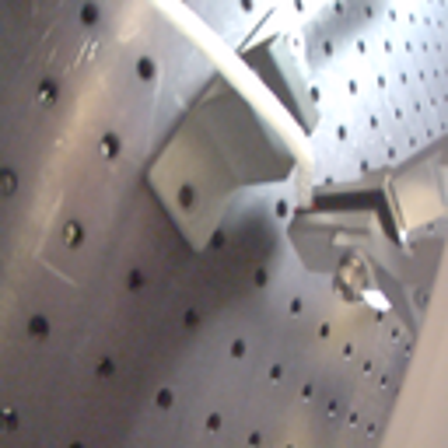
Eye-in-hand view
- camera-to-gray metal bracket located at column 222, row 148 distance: 13.3 centimetres.
